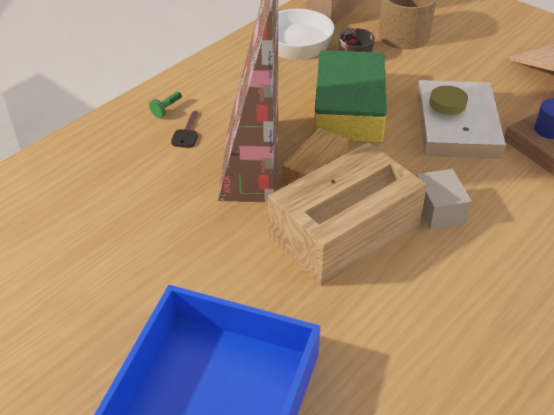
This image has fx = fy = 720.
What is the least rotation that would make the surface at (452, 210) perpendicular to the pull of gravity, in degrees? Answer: 90
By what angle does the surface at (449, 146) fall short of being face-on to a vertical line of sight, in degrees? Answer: 88
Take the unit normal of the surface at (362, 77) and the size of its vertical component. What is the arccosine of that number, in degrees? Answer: 0
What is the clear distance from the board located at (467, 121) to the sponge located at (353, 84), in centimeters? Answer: 4
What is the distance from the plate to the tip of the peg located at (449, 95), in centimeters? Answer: 1
